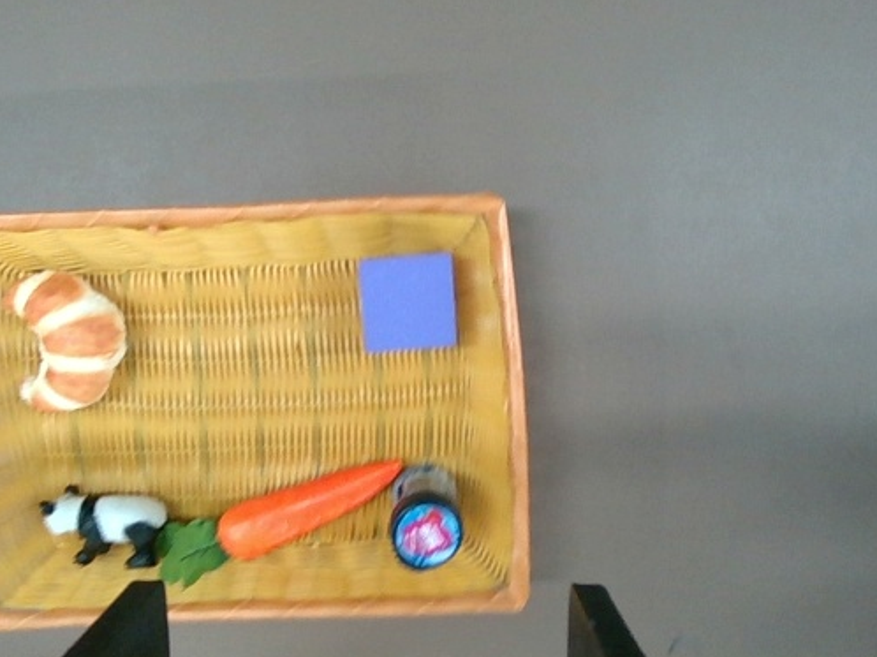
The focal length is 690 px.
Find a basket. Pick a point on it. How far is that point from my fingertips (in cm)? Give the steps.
Where the fingertips would meet: at (367, 624), depth ~ 16.4 cm
Basket: at (247, 393), depth ~ 51.2 cm
Forward = object depth - fingertip depth = 51.2 - 16.4 = 34.8 cm
Right of the fingertips ~ -11.2 cm
Down from the fingertips ~ -4.2 cm
Total distance = sqrt(forward**2 + right**2 + down**2) = sqrt(34.8**2 + (-11.2)**2 + (-4.2)**2) = 36.8 cm
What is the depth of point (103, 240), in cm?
45.8
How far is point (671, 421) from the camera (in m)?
0.53
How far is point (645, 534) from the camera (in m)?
0.54
